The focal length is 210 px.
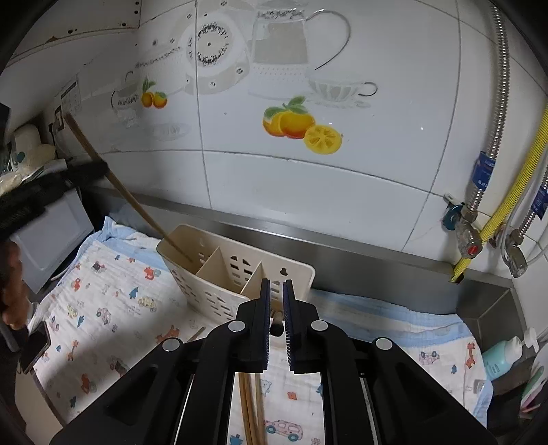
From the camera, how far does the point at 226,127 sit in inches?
10.29

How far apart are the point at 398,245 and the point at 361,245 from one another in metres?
0.06

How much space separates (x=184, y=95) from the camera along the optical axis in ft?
0.79

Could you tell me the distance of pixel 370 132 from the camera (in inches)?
8.20

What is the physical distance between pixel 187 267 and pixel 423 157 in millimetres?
368

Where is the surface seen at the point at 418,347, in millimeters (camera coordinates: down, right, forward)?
(203, 256, 267)

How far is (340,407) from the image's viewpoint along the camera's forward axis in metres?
0.04

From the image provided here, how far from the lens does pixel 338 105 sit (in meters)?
0.20

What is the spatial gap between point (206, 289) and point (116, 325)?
25.0 centimetres

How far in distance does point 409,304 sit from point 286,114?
38.2 cm

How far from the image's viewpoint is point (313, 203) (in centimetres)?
29.7

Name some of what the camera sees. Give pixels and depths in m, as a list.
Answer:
- holder (192,281): 0.235 m

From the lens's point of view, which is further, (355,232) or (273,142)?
(355,232)

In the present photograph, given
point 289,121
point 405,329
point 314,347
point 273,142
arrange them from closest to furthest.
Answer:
point 314,347 < point 289,121 < point 273,142 < point 405,329

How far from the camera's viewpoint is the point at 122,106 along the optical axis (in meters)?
0.27

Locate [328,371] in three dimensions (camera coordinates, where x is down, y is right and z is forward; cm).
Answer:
(4.2, 1.7, 5.3)

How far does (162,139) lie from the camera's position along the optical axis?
11.87 inches

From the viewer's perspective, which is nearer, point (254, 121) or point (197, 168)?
point (254, 121)
